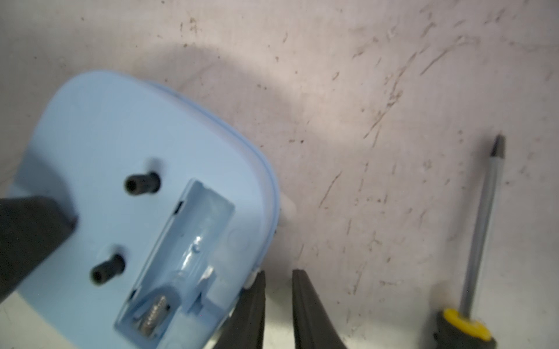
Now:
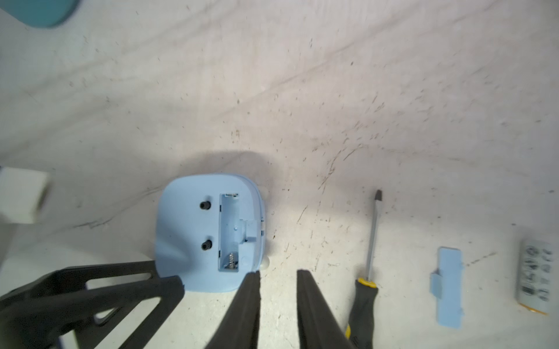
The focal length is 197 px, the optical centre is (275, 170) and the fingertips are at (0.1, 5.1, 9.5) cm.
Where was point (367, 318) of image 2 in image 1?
out of view
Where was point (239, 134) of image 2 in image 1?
[196, 27]
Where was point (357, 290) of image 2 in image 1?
[440, 334]
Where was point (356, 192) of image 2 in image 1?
[445, 143]
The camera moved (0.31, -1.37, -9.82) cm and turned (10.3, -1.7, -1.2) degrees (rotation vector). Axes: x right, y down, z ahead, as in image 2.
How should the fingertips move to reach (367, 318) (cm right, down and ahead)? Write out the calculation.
Match in image 1: out of view, so can't triangulate
Estimated depth ≈ 15.5 cm
Right of the camera ≈ 7.2 cm
Down from the camera ≈ 10.9 cm
From the fingertips = (right, down, depth) - fingertips = (7.2, 10.9, 15.5) - (0.1, 5.1, 9.5) = (7.1, 5.8, 6.0) cm
Would closing now pinch that exact spot? no
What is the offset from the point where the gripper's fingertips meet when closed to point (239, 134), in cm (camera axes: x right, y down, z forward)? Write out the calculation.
Match in image 1: (196, 27)
Lens distortion: small
With the camera's turn undone = (196, 27) rotated by (-10.3, 1.7, 1.2) degrees = (213, 75)
Parallax in y = 75 - 134 = -59 px
Pixels from centre = 75 - 170 = -95 px
Depth = (focal length · move down - pixels from centre · move ahead) / parallax = (197 · (-1.37) - (-95) · (-9.82)) / (-59) = (-269.89 - 932.9) / (-59) = -1202.79 / (-59) = 20.4 cm
Right of the camera ≈ -3.8 cm
Down from the camera ≈ -3.5 cm
From the fingertips = (right, down, depth) - fingertips = (-3.8, -3.5, 20.4) - (0.1, 5.1, 9.5) = (-3.9, -8.6, 10.9) cm
Would closing now pinch that exact spot? no
